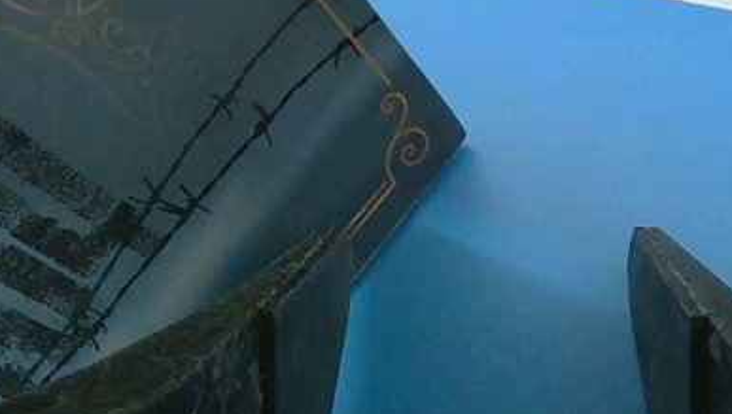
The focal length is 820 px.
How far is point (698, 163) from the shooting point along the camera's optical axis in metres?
0.151

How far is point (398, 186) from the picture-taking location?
0.517 ft

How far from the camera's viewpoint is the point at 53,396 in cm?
8.6

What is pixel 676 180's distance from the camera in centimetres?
15.1

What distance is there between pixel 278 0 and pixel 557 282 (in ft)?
0.233

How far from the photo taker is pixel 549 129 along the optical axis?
165 mm

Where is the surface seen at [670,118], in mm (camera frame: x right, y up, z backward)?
(61, 18, -156)

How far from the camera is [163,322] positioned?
13.9 centimetres

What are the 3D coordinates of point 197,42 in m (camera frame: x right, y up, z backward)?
(-0.024, 0.024, -0.124)

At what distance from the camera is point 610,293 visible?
0.147 m

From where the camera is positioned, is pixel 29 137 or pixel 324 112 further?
pixel 324 112

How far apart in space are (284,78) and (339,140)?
16 mm

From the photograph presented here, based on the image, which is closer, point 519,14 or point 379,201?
point 379,201

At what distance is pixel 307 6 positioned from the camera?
0.131 metres

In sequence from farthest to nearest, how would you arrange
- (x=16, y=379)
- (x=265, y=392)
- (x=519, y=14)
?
1. (x=519, y=14)
2. (x=16, y=379)
3. (x=265, y=392)

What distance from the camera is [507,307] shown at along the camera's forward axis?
154 mm

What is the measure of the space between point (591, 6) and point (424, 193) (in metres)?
0.055

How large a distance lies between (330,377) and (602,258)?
54 millimetres

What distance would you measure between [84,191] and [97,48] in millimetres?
20

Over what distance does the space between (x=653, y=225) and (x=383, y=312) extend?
0.054 m

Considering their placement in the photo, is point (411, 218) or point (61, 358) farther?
point (411, 218)

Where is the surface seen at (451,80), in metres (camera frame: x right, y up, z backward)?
(0.019, 0.028, -0.178)

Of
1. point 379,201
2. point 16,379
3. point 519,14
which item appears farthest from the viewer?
point 519,14
